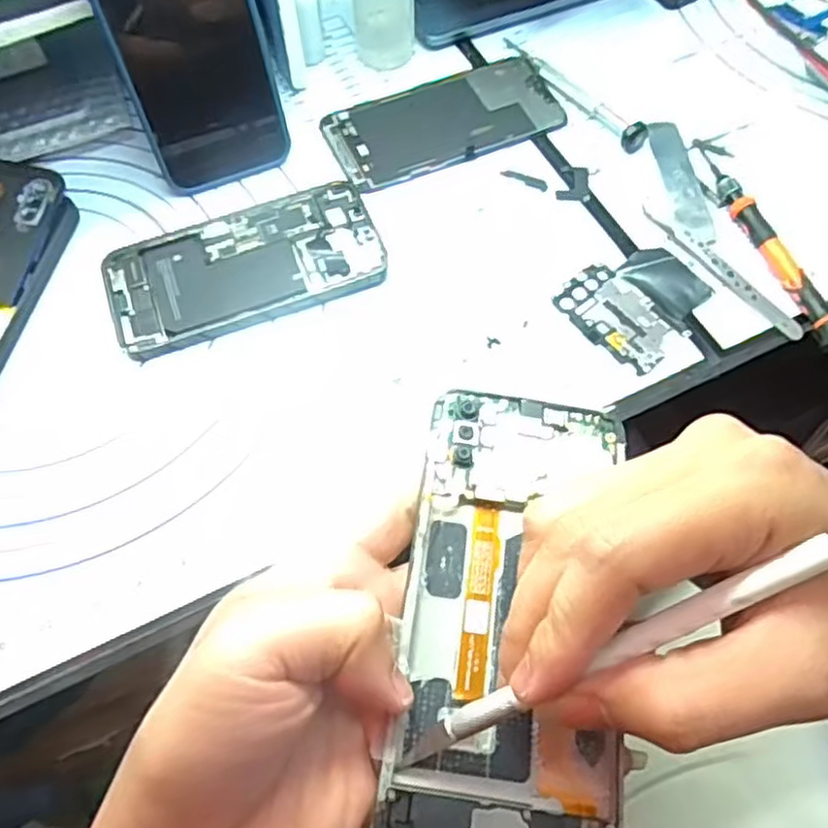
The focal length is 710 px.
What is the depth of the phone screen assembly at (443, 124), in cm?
43.5
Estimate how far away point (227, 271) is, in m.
0.377
